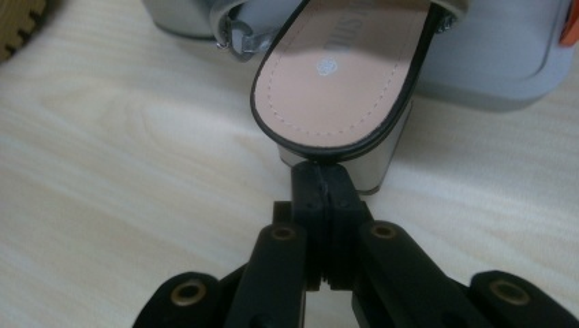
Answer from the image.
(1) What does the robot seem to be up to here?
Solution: It seems to be gripping or handling a heeled shoe.
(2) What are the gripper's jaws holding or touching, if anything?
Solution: The back of a shoe
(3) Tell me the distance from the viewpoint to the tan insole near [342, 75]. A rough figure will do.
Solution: Roughly 9 cm
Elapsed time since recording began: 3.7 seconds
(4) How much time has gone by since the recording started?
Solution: 3.7 seconds have gone by since the recording started.
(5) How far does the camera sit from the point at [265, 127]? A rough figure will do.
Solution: Roughly 9 cm
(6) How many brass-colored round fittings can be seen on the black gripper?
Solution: There are four brass-colored round fittings visible.
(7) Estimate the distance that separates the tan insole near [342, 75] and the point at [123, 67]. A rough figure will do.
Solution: Roughly 17 cm
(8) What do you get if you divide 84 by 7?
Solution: Dividing 84 by 7 gives 12.
